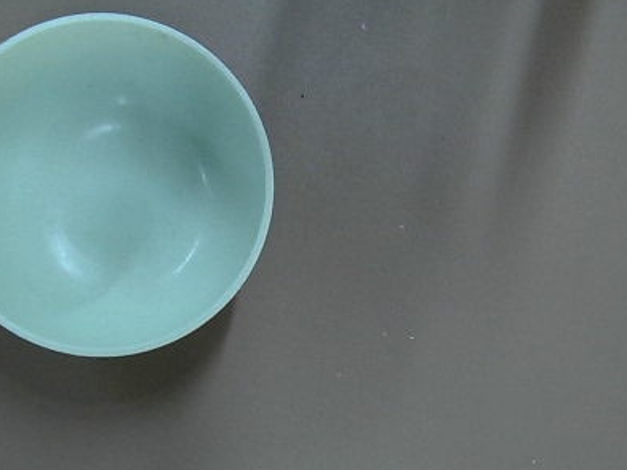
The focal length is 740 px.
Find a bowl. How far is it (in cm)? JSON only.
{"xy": [101, 173], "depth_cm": 34.1}
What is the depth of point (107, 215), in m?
0.34
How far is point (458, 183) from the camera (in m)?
0.35
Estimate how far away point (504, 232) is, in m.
0.35
